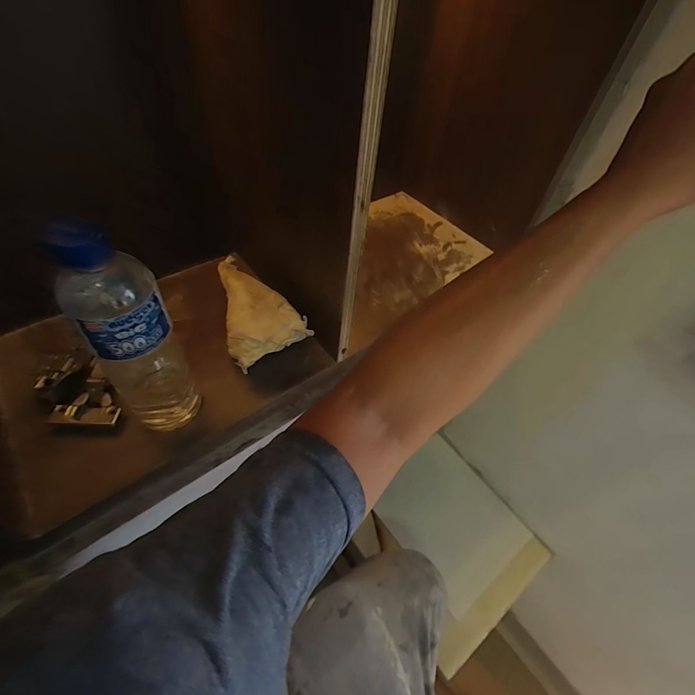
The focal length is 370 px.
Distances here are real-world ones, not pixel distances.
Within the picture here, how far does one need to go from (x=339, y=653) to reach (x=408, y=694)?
3.85 inches

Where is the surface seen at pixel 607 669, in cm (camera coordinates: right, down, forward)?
(61.0, 75.3, 87.0)

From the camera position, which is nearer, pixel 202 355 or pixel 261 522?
pixel 261 522

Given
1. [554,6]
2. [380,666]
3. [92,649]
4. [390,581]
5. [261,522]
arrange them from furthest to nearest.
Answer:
[390,581] > [380,666] > [554,6] > [261,522] > [92,649]

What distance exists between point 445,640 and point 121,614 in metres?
0.820

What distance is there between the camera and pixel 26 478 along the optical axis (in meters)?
0.329

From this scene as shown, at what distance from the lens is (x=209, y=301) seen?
0.489m

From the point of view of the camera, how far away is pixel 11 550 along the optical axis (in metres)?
0.295

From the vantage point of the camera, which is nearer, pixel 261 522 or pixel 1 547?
pixel 261 522

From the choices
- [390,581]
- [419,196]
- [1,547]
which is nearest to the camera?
[1,547]

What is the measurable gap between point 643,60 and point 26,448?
72.2 cm

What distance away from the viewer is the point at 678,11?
35.5cm

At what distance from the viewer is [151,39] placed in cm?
36.3

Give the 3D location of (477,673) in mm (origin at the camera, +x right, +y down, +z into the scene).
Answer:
(432, 1078, 1230)

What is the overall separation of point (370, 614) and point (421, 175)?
0.693 metres

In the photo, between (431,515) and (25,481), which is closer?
(25,481)

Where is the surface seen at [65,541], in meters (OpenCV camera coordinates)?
(-0.245, 0.168, 0.322)

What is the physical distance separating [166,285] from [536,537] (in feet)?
3.100

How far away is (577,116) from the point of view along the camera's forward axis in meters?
0.420

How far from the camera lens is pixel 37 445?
34.3 centimetres

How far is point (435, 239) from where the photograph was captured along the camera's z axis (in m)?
0.611

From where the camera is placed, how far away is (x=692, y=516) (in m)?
0.557

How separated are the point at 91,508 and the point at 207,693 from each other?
0.219 m
